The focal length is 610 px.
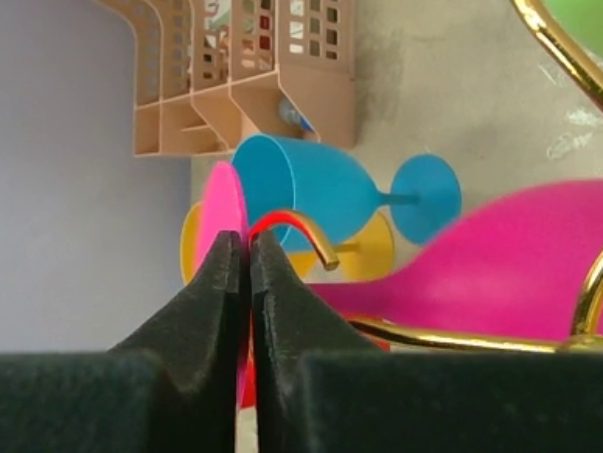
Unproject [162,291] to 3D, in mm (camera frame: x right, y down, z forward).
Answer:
(-200, 93, 871)

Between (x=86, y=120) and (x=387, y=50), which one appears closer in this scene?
(x=387, y=50)

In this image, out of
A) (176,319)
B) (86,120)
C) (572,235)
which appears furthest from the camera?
(86,120)

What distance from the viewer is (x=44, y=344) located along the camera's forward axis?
0.775 meters

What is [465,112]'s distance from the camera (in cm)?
47.7

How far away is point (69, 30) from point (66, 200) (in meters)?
0.225

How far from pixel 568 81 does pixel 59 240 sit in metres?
0.625

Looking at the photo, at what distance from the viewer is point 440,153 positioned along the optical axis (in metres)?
0.497

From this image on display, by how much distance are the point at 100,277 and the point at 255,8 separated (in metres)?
0.425

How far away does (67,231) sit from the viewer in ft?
2.571

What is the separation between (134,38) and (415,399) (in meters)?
0.807

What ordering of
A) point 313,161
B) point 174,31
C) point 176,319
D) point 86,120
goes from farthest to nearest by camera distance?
1. point 86,120
2. point 174,31
3. point 313,161
4. point 176,319

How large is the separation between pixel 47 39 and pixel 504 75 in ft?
1.904

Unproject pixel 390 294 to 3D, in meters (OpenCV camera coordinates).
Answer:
(0.025, 0.019, 0.180)

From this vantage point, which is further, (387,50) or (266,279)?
(387,50)

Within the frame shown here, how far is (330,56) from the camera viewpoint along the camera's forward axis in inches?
21.94

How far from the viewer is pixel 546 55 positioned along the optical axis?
422 millimetres

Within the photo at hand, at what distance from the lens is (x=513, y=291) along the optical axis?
6.76 inches

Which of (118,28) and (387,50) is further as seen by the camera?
(118,28)

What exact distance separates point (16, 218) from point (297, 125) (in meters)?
0.389

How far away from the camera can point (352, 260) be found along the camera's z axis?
0.563 m

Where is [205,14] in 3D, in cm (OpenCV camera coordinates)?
(-10.6, -23.4, 65.3)

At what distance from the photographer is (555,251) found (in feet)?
0.574
